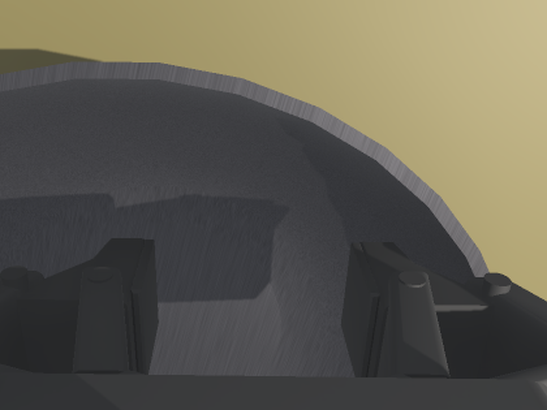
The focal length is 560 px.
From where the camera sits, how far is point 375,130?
0.155m

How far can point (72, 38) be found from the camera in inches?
5.54

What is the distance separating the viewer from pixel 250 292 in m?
0.168

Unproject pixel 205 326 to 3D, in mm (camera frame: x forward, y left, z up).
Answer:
(172, 21, -37)

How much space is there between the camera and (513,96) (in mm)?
153

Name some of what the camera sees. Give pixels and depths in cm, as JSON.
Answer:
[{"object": "bowl", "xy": [91, 176], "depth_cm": 14.6}]

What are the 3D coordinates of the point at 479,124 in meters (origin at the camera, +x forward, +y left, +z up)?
(0.156, -0.055, 0.022)

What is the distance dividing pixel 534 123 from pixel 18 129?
13.1 cm

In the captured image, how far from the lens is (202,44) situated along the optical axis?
143 mm

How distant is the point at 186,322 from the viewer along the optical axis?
171 millimetres

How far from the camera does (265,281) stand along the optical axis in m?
0.167

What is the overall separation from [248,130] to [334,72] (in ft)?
0.115

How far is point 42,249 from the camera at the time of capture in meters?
0.158
